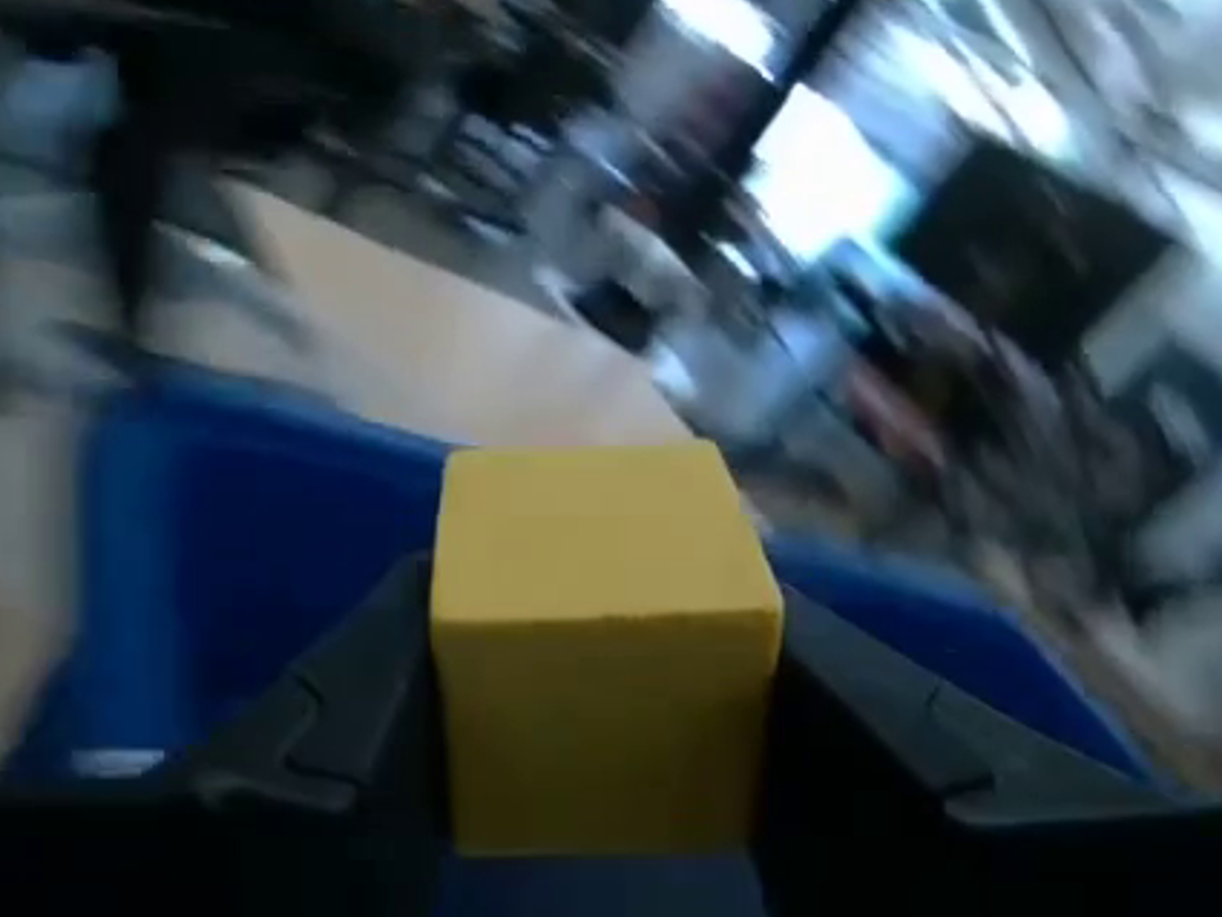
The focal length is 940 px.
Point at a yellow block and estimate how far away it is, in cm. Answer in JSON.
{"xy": [605, 596], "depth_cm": 8.3}
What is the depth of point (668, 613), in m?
0.081
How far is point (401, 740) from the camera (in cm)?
6.8
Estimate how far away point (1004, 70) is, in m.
3.373
